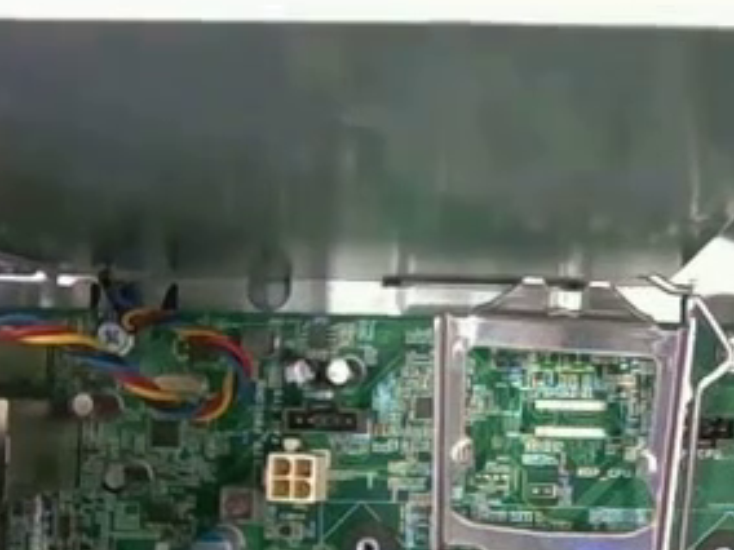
### At what distance from the camera does the silver socket bracket at [556, 435] appear?
1) 41.1 centimeters
2) 21.2 centimeters
2)

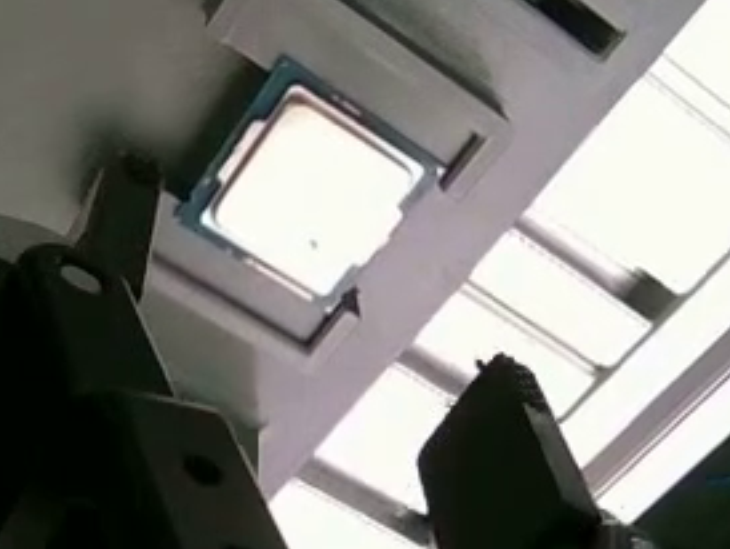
### At what distance from the camera does the cpu at [307, 182] appear?
1) 20.0 centimeters
2) 11.5 centimeters
1)

